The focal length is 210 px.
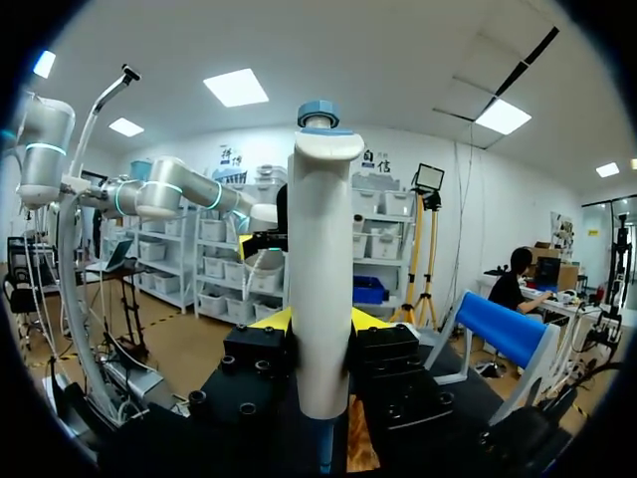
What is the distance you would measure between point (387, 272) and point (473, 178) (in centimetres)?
182.3

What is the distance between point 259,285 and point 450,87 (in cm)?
272.2

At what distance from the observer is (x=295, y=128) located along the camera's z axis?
2.609 metres

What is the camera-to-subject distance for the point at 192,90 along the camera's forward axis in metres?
1.653

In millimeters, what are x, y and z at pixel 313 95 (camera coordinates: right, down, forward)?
(-107, -1514, 1955)

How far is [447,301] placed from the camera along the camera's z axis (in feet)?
7.542

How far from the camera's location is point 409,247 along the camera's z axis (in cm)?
224.5

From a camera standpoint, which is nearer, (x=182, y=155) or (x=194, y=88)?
(x=194, y=88)

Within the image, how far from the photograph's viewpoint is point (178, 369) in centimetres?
108.6

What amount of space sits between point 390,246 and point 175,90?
2.985 metres

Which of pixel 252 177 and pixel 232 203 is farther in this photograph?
pixel 252 177

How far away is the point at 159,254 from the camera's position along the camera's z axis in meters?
2.450

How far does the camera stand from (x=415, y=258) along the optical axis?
1.763 metres

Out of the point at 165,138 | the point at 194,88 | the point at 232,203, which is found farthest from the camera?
the point at 165,138

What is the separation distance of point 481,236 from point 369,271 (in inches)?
66.15

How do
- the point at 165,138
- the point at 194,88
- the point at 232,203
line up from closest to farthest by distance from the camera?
the point at 232,203, the point at 194,88, the point at 165,138

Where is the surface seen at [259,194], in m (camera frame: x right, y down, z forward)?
(-0.655, -0.395, 2.081)

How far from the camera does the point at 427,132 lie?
236.8 centimetres

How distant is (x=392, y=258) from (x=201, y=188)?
1730 millimetres

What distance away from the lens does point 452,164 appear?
2.364m

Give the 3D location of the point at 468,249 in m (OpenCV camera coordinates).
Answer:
(1.943, 0.221, 2.313)

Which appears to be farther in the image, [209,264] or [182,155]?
[182,155]

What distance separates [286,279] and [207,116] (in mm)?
2451
